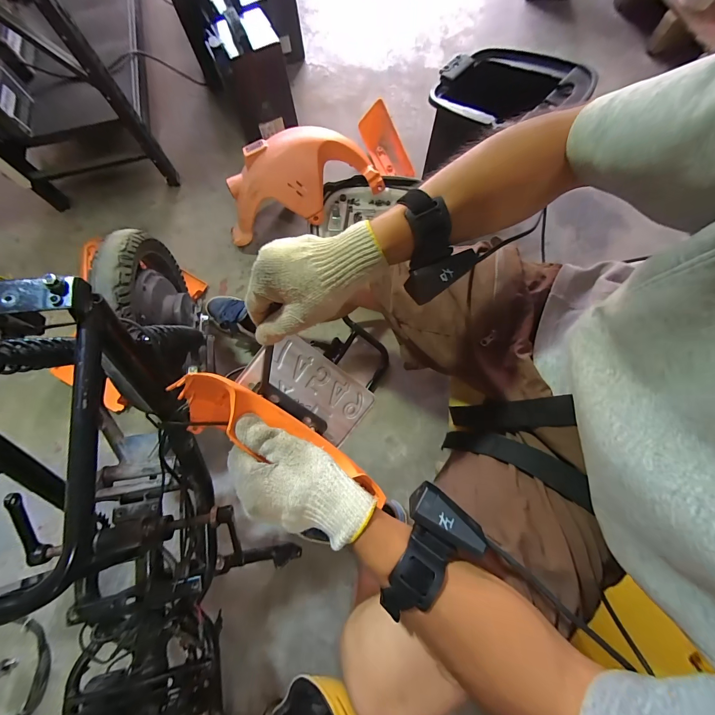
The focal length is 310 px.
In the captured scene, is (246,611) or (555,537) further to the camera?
(246,611)

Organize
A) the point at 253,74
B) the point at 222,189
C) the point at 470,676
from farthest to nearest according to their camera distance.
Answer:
the point at 222,189
the point at 253,74
the point at 470,676

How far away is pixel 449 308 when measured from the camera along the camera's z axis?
16.39 inches

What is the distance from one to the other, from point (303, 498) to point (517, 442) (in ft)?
0.916

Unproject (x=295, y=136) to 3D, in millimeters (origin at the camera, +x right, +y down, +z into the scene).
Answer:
(-146, -524, 742)

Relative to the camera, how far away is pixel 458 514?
10.80 inches

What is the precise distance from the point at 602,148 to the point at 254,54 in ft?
3.050

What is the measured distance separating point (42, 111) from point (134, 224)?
430mm

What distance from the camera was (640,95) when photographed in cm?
21.0

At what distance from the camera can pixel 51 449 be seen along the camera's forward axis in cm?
77.9

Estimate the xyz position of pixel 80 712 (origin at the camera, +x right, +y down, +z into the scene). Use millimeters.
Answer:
(-382, 490, 431)

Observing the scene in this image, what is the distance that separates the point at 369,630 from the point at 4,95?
4.555 ft

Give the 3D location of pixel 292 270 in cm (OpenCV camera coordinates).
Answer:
(-5.5, -7.4, 26.6)

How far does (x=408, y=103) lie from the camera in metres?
1.079

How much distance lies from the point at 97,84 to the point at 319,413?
3.106ft

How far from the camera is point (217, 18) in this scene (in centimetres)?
82.0

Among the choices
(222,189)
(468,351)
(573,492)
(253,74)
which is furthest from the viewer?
(222,189)

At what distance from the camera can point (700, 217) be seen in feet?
0.683

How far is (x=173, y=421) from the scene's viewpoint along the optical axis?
398mm

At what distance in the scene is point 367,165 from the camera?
2.674 ft

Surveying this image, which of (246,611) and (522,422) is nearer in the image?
(522,422)

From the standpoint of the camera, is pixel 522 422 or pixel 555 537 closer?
pixel 555 537

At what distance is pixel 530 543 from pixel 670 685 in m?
0.118
